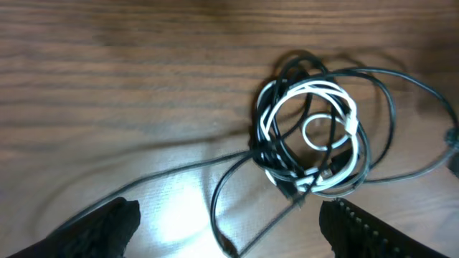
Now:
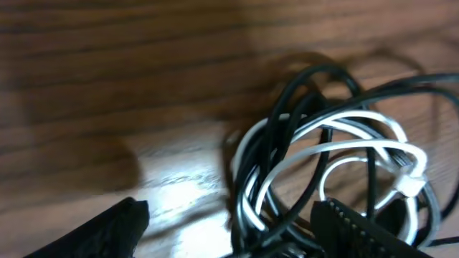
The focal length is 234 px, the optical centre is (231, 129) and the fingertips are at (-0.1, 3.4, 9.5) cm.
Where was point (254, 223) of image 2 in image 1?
[265, 135]
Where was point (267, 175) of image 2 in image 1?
[273, 107]
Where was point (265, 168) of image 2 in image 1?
[273, 106]
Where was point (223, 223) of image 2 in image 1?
[246, 142]
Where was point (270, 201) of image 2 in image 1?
[274, 128]
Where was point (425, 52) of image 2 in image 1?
[370, 60]
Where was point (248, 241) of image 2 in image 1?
[261, 145]
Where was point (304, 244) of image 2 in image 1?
[286, 157]
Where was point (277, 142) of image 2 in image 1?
[280, 94]
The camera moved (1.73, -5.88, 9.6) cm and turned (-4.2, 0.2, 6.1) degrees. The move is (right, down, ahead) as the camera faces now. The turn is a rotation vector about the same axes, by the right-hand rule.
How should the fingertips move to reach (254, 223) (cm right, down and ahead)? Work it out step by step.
Match in image 1: (265, 135)
Lens distortion: small
Without the rotation = (265, 135) rotated by (4.2, -0.2, -6.1) degrees = (264, 114)
Disparity in y = 114 − 223 = -109 px
Pixels from centre = 114 − 129 = -15 px
Depth = (focal length × move down − pixels from centre × move ahead) ÷ disparity = (234 × (-5.88) − (-15) × 9.6) ÷ (-109) = (-1375.92 − (-144)) ÷ (-109) = -1231.92 ÷ (-109) = 11.3 cm
Right of the camera = (x − centre x) × depth ÷ focal length = (254 − 231) × 11.3 ÷ 234 = 1.1 cm
Down from the camera = (y − centre y) × depth ÷ focal length = (223 − 129) × 11.3 ÷ 234 = 4.5 cm
From the fingertips = (right, down, depth) − fingertips = (1.1, 4.5, 11.3) − (-0.1, 3.4, 9.5) = (1.2, 1.1, 1.8) cm
Would closing now pinch that exact spot? no
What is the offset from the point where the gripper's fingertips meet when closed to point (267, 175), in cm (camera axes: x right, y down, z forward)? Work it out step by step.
Match in image 1: (273, 107)
Lens distortion: small
Without the rotation = (273, 107) rotated by (4.2, -0.2, -6.1) degrees = (269, 85)
Disparity in y = 85 − 175 = -90 px
Pixels from centre = 85 − 129 = -44 px
Depth = (focal length × move down − pixels from centre × move ahead) ÷ disparity = (234 × (-5.88) − (-44) × 9.6) ÷ (-90) = (-1375.92 − (-422.4)) ÷ (-90) = -953.52 ÷ (-90) = 10.6 cm
Right of the camera = (x − centre x) × depth ÷ focal length = (267 − 231) × 10.6 ÷ 234 = 1.6 cm
Down from the camera = (y − centre y) × depth ÷ focal length = (175 − 129) × 10.6 ÷ 234 = 2.1 cm
From the fingertips = (right, down, depth) − fingertips = (1.6, 2.1, 10.6) − (-0.1, 3.4, 9.5) = (1.7, -1.3, 1.1) cm
Would closing now pinch that exact spot? no
